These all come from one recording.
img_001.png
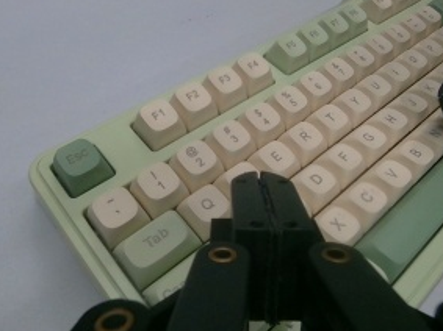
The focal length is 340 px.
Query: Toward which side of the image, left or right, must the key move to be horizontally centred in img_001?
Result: right
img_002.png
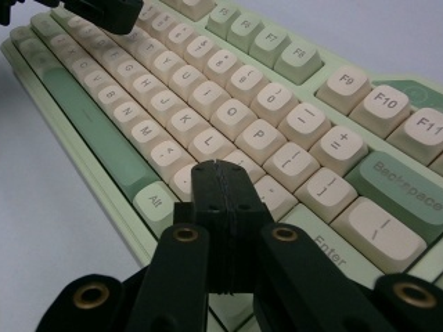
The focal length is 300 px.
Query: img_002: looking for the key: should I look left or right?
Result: right
